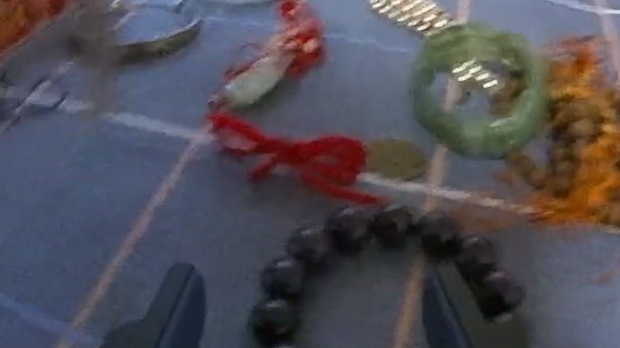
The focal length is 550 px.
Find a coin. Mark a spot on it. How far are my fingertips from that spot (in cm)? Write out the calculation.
Where the fingertips would meet: at (308, 292), depth ≈ 12.9 cm
Coin: at (393, 158), depth ≈ 20.0 cm
Ahead = object depth − fingertip depth = 20.0 − 12.9 = 7.1 cm
Right of the fingertips ≈ 3.2 cm
Down from the fingertips ≈ -3.1 cm
Straight-line distance = √(ahead² + right² + down²) = √(7.1² + 3.2² + (-3.1)²) = 8.4 cm
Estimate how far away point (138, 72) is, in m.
0.243
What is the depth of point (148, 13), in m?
0.288
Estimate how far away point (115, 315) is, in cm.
14.6
